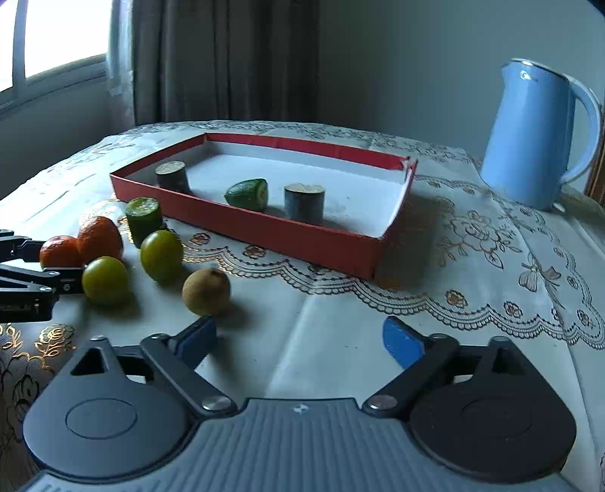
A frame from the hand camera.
**How far into the scene is pixel (225, 307), counting from the camera?**
16.7 centimeters

**Pixel (141, 148) or pixel (477, 350), which one's closer?**
Pixel (477, 350)

**Who is nearer to the camera, pixel (175, 248) or pixel (423, 53)?**
Pixel (175, 248)

**what depth is pixel (528, 216) at**
29.6 centimeters

